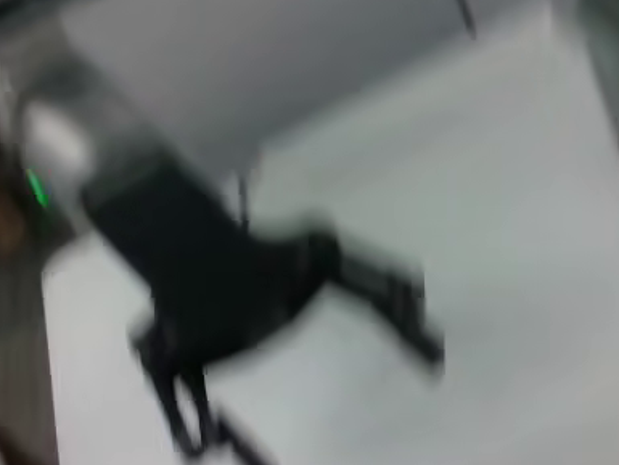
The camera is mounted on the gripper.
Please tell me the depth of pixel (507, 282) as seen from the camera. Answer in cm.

52.1 centimeters

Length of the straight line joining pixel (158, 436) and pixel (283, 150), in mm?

251 millimeters

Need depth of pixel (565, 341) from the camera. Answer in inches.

18.7 inches

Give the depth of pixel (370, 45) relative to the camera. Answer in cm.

88.0 centimeters

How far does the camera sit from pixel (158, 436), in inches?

21.8 inches

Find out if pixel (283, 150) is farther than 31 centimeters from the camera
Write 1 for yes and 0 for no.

1

